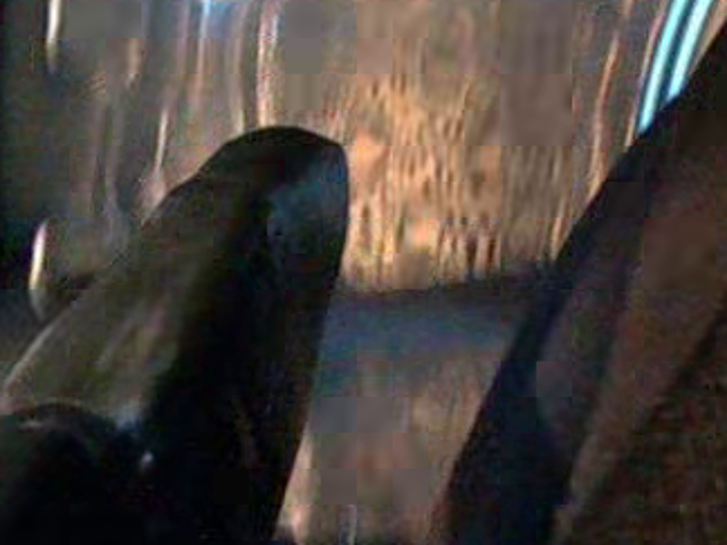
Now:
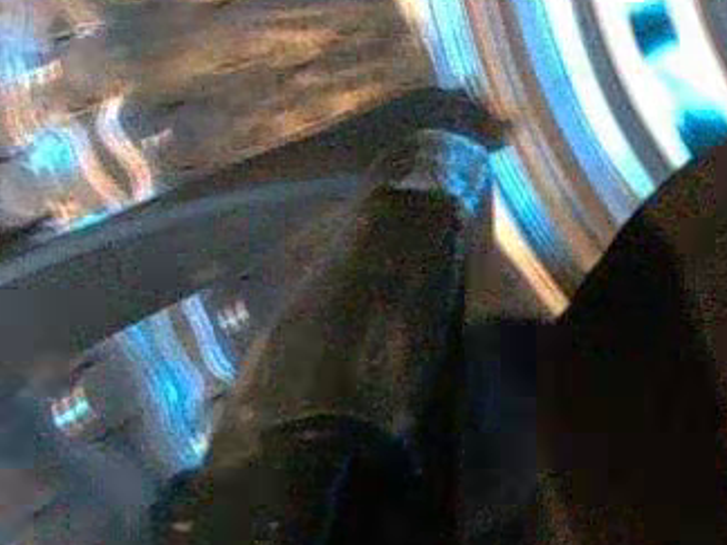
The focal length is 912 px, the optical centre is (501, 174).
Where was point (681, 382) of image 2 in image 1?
on the gripper
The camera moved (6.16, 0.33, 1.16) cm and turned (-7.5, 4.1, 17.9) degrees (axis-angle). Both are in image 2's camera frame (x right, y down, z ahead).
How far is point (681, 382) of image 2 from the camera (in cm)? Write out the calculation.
In image 1: it moves with the camera, so can't triangulate
Estimated depth ≈ 9.0 cm
